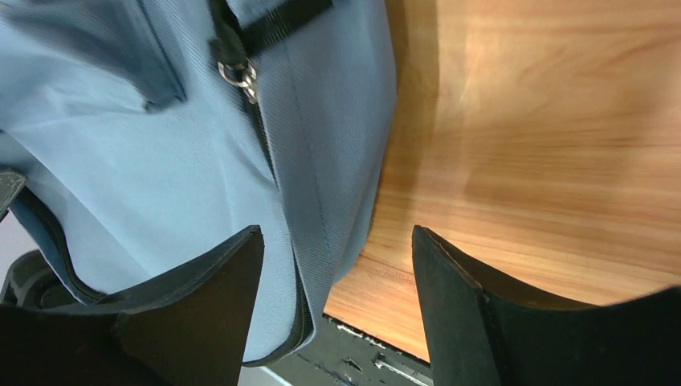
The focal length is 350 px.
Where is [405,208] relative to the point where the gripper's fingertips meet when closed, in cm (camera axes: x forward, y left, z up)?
(3.9, -4.4, 0.8)

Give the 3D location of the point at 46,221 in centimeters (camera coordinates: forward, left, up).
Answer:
(28.6, 24.4, -2.6)

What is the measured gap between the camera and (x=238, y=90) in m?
0.124

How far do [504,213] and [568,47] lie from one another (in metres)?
0.070

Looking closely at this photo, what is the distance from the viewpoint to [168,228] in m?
0.204

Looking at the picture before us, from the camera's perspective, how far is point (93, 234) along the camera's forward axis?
0.266m

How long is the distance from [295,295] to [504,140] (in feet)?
0.389

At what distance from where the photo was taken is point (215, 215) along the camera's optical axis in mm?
179

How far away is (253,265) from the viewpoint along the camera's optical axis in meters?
0.130

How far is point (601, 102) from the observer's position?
0.119m

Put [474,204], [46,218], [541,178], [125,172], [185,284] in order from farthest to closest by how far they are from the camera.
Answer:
[46,218], [125,172], [474,204], [541,178], [185,284]

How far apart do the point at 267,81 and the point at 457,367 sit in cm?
10.4

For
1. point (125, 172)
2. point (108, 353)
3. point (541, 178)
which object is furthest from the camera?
point (125, 172)

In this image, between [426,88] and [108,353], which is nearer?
[108,353]

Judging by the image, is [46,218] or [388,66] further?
[46,218]

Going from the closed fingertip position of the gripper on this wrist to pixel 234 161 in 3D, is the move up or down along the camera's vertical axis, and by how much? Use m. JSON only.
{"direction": "up", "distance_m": 0.031}

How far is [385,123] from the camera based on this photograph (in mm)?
152

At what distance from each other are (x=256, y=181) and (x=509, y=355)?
11.5cm

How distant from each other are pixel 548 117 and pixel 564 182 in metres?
0.027

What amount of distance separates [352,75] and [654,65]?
0.098 meters

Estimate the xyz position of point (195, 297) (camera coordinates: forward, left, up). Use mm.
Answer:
(80, 33, -25)

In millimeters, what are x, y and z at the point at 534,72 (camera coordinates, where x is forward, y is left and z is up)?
(128, -74, 44)

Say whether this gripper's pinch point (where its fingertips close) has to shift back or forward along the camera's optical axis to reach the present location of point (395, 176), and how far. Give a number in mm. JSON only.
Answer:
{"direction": "forward", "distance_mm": 35}

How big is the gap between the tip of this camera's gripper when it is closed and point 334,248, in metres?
0.015

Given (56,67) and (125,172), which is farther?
(125,172)

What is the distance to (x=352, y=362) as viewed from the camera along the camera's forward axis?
0.274 meters

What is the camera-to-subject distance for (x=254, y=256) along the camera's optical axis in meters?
0.132
